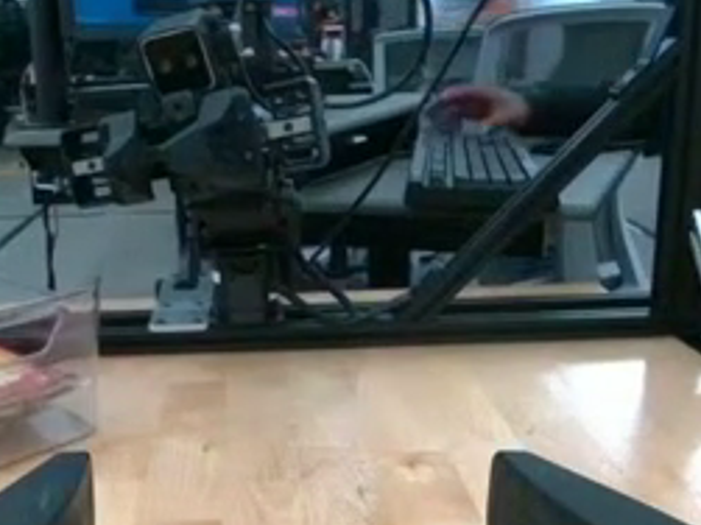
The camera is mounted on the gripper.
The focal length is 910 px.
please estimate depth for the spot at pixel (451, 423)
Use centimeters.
Approximately 61.9 centimeters.
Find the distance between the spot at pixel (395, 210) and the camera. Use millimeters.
Somewhere near 1024 millimeters.
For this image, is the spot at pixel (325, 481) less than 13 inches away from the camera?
No.
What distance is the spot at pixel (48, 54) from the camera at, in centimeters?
The spot at pixel (48, 54) sits about 117.5 centimeters away.
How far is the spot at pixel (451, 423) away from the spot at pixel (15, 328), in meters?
Just about 0.308 meters.
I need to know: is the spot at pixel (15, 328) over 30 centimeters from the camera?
Yes.
